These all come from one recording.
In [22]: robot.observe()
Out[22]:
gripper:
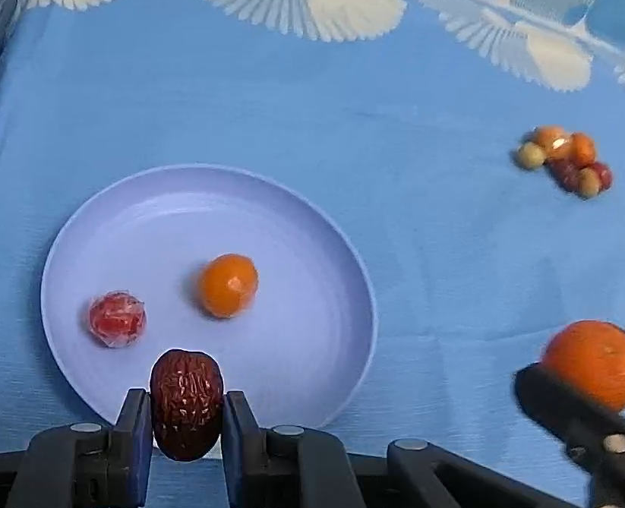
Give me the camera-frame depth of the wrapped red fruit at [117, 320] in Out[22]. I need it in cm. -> I'd estimate 29.7 cm.
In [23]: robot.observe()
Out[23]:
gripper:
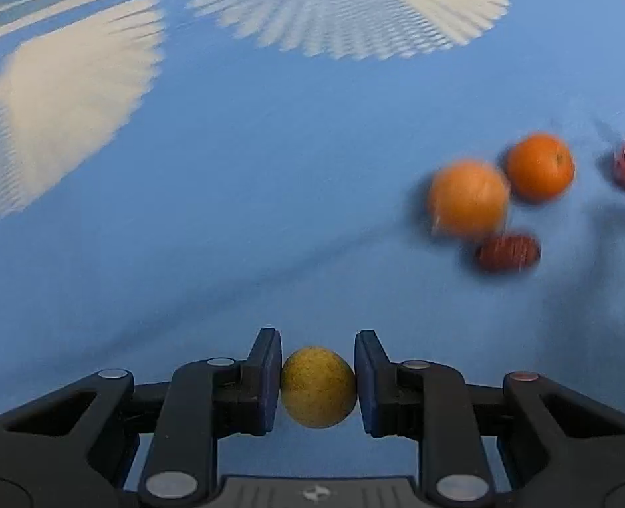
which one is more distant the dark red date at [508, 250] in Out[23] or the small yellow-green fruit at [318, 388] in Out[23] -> The dark red date, it's more distant.
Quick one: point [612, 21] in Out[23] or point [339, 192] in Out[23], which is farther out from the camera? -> Point [612, 21] in Out[23] is further.
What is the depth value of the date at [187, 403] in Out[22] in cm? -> 13.4 cm or so.
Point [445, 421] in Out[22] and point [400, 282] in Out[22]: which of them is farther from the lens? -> Point [400, 282] in Out[22] is more distant.
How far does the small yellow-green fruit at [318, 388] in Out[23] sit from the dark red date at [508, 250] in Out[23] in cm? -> Roughly 14.2 cm in a straight line.
